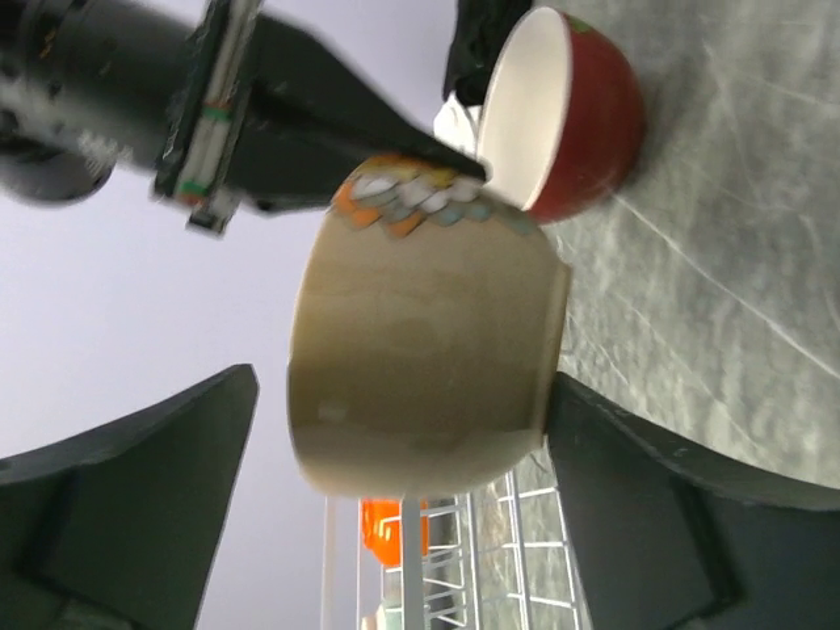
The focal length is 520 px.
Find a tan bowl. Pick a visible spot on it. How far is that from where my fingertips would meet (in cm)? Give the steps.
Where the fingertips would meet: at (397, 379), depth: about 14.9 cm
Tan bowl: at (427, 335), depth: about 12.2 cm
Forward = object depth - fingertip depth = 12.2 - 14.9 = -2.7 cm
Right of the fingertips: about 0.8 cm
Down from the fingertips: about -1.4 cm
Total distance = sqrt(forward^2 + right^2 + down^2) = sqrt((-2.7)^2 + 0.8^2 + (-1.4)^2) = 3.1 cm
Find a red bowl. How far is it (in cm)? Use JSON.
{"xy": [561, 131], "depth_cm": 23.6}
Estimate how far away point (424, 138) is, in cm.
16.2
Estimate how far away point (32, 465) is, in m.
0.078
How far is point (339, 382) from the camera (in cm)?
12.2
